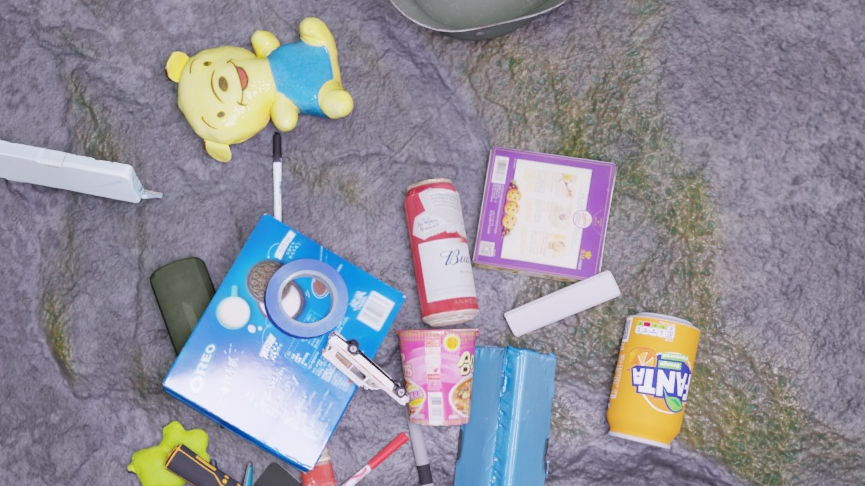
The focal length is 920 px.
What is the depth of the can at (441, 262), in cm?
108.8
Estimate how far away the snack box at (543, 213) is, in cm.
108.9
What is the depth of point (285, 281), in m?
1.030
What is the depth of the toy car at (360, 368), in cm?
102.8
